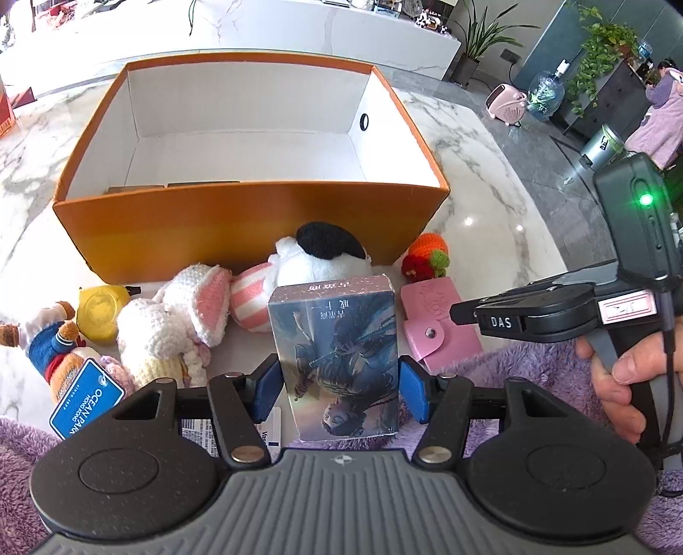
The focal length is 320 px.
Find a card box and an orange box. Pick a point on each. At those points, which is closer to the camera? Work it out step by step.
Card box: at (337, 358), depth ≈ 12.5 cm
Orange box: at (239, 226), depth ≈ 18.6 cm
Compare the depths: 12.5 < 18.6
Answer: card box
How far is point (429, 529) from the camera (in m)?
0.04
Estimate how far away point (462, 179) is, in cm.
36.6
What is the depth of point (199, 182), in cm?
26.7
